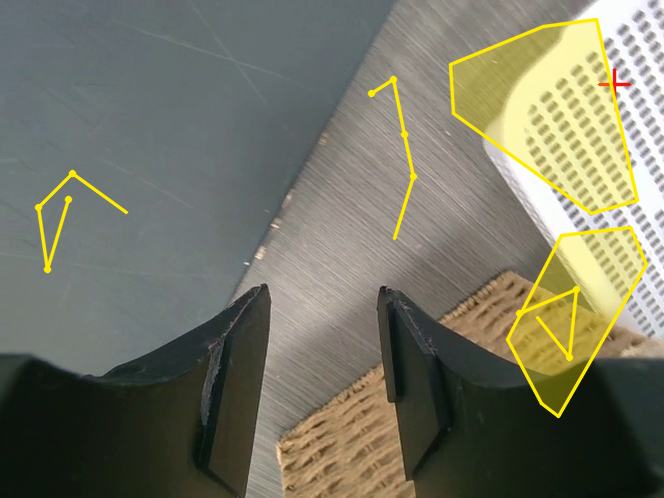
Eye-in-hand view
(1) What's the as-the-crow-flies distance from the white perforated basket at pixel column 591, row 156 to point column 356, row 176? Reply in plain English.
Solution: Just about 199 mm.
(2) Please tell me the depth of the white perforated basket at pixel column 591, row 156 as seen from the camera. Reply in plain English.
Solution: Estimated at 333 mm.
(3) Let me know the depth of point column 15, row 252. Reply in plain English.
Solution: 243 mm from the camera.
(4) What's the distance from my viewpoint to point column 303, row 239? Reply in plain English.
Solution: Somewhere near 314 mm.
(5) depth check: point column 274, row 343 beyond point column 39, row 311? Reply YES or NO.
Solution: YES
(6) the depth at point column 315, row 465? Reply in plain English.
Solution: That's 293 mm.
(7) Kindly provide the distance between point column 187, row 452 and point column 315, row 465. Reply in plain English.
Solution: 257 mm
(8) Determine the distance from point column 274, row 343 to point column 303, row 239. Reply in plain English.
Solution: Roughly 89 mm.
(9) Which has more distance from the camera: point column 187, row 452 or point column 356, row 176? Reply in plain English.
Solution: The more distant is point column 356, row 176.
